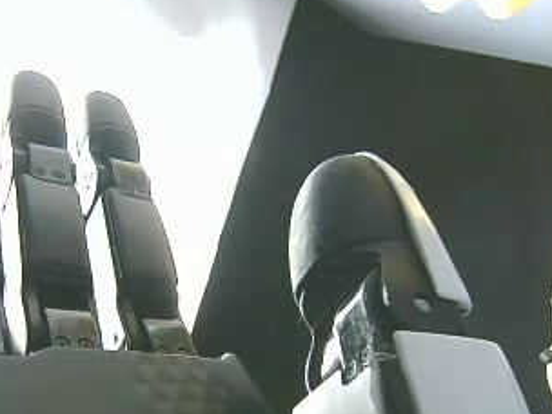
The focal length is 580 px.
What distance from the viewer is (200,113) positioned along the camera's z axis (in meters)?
0.738

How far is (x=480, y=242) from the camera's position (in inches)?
36.81

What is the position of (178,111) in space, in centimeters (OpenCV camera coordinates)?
(-11.4, -11.0, 70.0)

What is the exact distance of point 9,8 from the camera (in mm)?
480

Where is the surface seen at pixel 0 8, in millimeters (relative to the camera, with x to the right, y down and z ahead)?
(-222, -164, 472)

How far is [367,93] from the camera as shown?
3.152 ft

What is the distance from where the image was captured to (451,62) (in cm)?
95.5

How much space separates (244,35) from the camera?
0.771 m

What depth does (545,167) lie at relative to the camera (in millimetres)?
940

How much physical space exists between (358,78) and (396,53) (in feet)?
0.210

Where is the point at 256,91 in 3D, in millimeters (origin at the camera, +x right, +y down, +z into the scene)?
(-29, -151, 827)

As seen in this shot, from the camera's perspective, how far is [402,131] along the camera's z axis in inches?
37.54

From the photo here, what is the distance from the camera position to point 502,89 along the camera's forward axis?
0.952 metres
